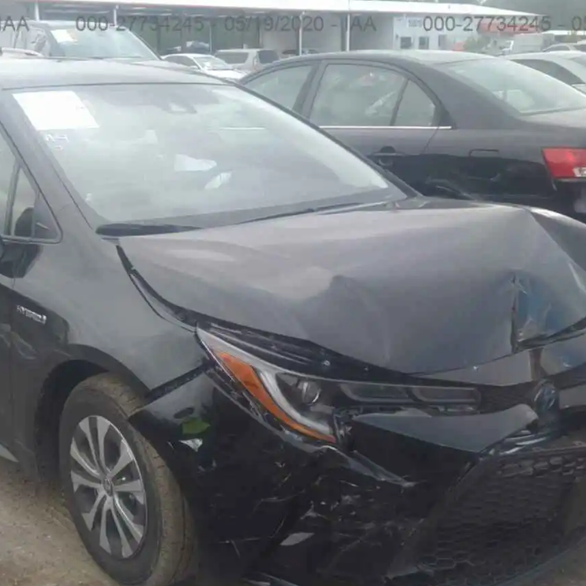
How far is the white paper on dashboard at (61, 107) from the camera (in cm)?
362.7
